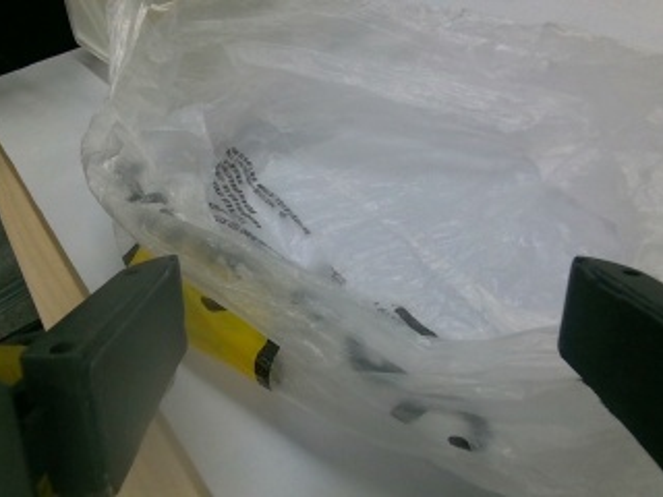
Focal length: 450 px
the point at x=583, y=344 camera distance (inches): 3
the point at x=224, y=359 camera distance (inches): 7
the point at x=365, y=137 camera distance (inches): 11
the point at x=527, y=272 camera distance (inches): 8
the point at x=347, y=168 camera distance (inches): 10
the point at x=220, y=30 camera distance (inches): 11
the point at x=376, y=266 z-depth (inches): 8
